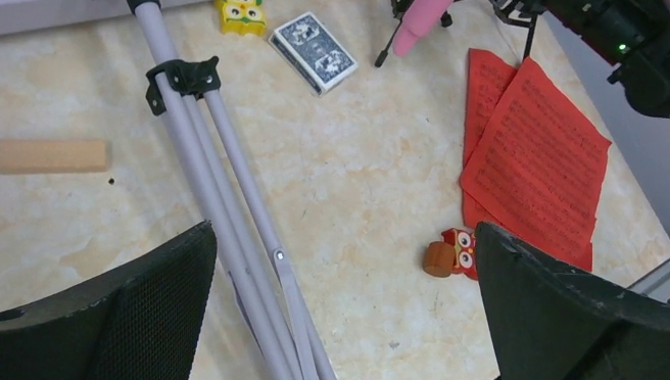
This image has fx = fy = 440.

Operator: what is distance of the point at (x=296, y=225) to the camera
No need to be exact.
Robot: 439 mm.
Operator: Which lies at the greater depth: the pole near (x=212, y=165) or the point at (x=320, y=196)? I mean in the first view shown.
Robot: That's the point at (x=320, y=196).
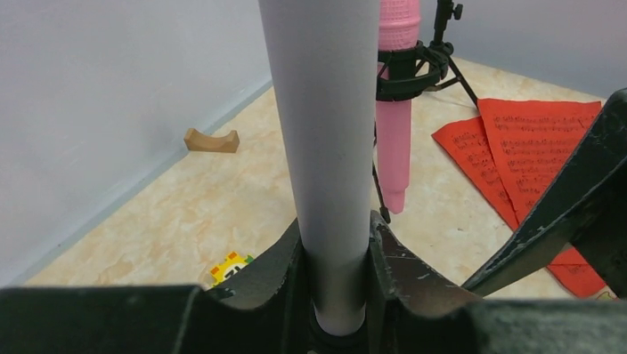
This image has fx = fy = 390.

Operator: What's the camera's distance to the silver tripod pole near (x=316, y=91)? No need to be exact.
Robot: About 67 mm.
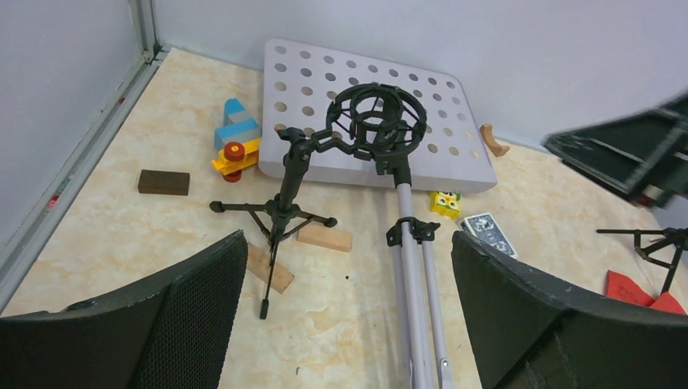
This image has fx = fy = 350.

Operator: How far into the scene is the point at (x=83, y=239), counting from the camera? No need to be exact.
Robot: Roughly 402 mm from the viewpoint.
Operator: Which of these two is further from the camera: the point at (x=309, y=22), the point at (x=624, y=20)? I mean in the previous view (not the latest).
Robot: The farther one is the point at (x=624, y=20).
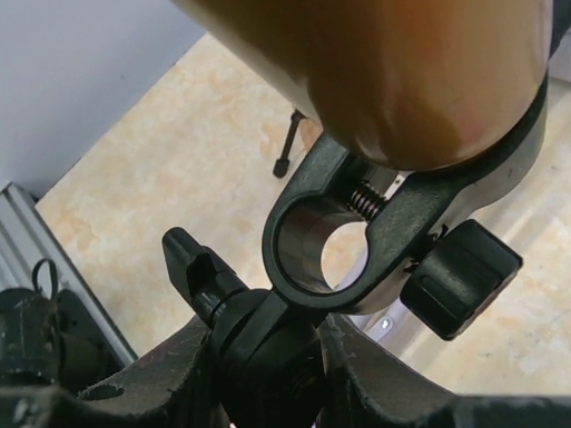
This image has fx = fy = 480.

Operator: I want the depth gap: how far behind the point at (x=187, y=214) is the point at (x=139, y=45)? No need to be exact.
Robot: Approximately 132 mm.
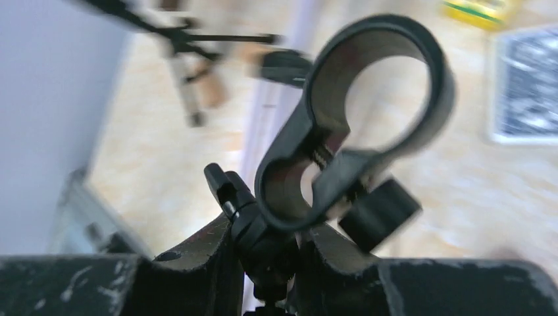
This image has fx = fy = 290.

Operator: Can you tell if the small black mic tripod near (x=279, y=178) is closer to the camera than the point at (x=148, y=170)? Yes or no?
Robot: yes
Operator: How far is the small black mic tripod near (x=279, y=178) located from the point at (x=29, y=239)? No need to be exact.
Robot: Straight line: 768 mm.
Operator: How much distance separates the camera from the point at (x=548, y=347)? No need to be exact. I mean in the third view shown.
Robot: Close to 77 mm.
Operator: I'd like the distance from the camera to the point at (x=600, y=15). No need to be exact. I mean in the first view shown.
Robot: It's about 428 mm away.
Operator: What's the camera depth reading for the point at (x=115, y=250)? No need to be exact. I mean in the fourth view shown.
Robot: Somewhere near 550 mm.
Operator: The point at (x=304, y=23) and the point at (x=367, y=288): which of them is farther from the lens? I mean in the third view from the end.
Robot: The point at (x=304, y=23) is deeper.
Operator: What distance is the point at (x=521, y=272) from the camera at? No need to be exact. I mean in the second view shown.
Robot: 185 mm, roughly.
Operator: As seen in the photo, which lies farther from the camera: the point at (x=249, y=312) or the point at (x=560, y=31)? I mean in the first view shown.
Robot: The point at (x=560, y=31), by depth.
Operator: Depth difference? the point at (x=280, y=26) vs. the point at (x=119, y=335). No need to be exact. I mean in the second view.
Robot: Roughly 28 mm farther from the camera.
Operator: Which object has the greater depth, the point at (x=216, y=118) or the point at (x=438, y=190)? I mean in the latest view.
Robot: the point at (x=216, y=118)
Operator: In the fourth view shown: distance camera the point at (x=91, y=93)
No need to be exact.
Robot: I'd estimate 664 mm.
